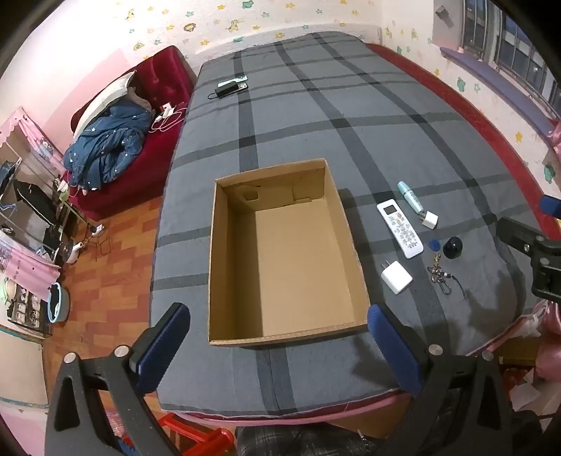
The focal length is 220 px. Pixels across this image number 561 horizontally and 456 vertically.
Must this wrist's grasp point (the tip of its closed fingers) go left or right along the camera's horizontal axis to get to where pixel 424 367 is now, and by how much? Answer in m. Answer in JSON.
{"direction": "right", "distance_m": 0.057}

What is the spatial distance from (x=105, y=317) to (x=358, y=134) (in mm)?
1764

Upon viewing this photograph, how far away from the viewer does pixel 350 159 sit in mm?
504

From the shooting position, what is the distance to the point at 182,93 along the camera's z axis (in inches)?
48.93

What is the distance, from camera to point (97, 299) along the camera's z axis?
3.851ft

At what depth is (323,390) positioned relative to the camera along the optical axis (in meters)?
0.295

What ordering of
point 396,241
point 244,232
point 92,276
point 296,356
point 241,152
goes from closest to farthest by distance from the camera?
point 296,356, point 396,241, point 244,232, point 241,152, point 92,276

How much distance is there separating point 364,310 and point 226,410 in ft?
0.996

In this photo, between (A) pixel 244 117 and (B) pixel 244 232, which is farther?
(A) pixel 244 117

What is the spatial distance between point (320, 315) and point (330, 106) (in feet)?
2.241

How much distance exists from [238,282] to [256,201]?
0.173 m

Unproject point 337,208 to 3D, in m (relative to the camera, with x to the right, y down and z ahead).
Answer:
(0.102, -0.059, 0.353)

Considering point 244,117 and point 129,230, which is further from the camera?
point 129,230

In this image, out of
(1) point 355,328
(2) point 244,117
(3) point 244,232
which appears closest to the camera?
(1) point 355,328

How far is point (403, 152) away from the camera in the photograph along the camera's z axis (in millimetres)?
486

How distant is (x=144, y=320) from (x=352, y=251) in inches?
49.05

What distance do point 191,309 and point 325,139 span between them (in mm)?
552

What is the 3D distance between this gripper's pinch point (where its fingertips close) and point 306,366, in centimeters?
26.0

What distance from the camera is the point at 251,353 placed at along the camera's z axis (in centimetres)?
33.9

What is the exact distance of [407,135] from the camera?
51.1 centimetres

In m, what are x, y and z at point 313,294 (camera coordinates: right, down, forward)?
(0.066, 0.093, 0.377)

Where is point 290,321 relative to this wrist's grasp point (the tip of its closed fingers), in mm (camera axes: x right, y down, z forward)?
(24, 102, 230)

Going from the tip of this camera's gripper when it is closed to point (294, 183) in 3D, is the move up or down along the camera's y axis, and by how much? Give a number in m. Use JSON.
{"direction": "up", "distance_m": 0.154}

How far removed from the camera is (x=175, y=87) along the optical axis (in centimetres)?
119.3

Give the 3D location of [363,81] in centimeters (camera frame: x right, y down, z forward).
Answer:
(37.9, -70.8, 69.4)

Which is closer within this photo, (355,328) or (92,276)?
(355,328)

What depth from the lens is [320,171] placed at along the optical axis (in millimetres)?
397
